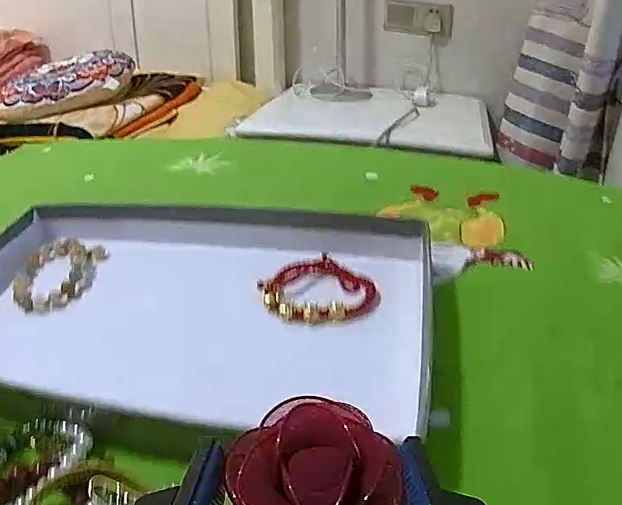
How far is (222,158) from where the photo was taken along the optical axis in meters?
0.503

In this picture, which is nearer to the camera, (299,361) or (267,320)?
(299,361)

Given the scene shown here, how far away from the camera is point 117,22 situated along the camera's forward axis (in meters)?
1.381

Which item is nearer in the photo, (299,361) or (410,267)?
(299,361)

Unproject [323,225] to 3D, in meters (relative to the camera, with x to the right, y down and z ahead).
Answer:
(0.008, -0.017, 0.330)

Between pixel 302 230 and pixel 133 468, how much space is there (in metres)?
0.184

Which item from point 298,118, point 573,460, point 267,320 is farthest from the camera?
point 298,118

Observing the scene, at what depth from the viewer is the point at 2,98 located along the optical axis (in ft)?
3.469

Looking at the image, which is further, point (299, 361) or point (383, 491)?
point (299, 361)

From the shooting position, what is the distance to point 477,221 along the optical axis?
0.384 meters

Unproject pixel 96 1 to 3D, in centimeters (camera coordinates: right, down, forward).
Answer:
(-64.2, -79.0, 135.8)

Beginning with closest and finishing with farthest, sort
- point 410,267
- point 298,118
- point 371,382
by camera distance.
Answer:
point 371,382 < point 410,267 < point 298,118

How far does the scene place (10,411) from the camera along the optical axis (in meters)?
0.217

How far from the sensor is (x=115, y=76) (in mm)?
1123

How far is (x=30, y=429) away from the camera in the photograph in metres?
0.211

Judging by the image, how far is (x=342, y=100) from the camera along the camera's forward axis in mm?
1228

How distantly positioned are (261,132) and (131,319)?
812mm

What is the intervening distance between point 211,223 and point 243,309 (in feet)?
0.256

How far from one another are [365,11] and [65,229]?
1130mm

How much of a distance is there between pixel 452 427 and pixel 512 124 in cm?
92.3

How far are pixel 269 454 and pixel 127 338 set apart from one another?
0.624 ft

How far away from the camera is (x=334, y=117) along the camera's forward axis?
1102mm

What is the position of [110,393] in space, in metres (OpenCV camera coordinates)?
(-0.101, 0.068, 0.239)
